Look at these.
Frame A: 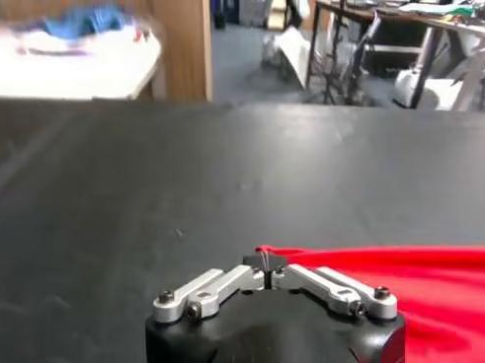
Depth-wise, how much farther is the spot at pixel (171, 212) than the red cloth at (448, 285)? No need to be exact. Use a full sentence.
With the red cloth at (448, 285) set to zero depth, the spot at pixel (171, 212) sits at 6 cm.
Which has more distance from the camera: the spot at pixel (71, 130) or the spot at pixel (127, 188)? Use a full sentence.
Between the spot at pixel (127, 188) and the spot at pixel (71, 130), the one lying at greater depth is the spot at pixel (71, 130).
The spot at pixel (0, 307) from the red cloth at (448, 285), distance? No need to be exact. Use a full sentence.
The distance of the spot at pixel (0, 307) from the red cloth at (448, 285) is about 30 cm.
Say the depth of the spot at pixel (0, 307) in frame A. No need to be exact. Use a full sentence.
The camera sees the spot at pixel (0, 307) in frame A at a depth of 21 cm.
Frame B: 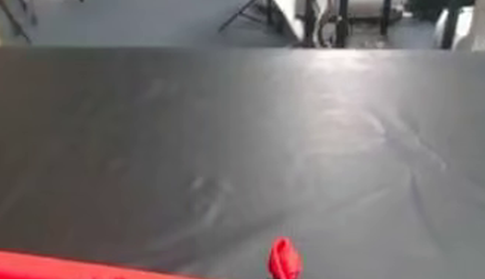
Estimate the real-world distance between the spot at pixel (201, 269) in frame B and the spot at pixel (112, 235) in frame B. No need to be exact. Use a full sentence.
As the crow flies, the spot at pixel (201, 269) in frame B to the spot at pixel (112, 235) in frame B is 6 cm.
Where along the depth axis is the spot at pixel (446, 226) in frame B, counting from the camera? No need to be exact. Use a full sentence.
Relative to the camera, the spot at pixel (446, 226) in frame B sits at a depth of 26 cm.
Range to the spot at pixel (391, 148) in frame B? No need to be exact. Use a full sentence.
Measured from the camera, the spot at pixel (391, 148) in frame B is 34 cm away.
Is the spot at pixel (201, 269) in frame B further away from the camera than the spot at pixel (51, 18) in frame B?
No.
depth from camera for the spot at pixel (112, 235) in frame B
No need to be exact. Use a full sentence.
The depth at the spot at pixel (112, 235) in frame B is 26 cm.
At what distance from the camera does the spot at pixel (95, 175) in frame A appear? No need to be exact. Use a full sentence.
The camera sees the spot at pixel (95, 175) in frame A at a depth of 33 cm.
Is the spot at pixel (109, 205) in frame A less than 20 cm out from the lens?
No.
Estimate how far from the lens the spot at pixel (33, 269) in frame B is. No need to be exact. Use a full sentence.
The spot at pixel (33, 269) in frame B is at a depth of 22 cm.
